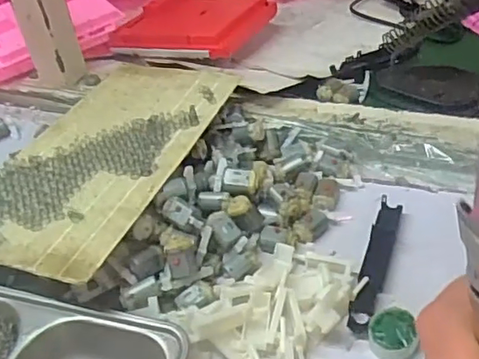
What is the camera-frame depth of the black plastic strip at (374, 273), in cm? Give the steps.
Edge pixels: (391, 206), (355, 334)
Physical size across the line of sight ≈ 10.1 cm
Size in pixels = √((391 - 355)² + (334 - 206)²) = 133 px
Focal length ≈ 570 px
Distance = focal length × physical size / size in pixels = 570 × 10.1 / 133 = 43.3 cm
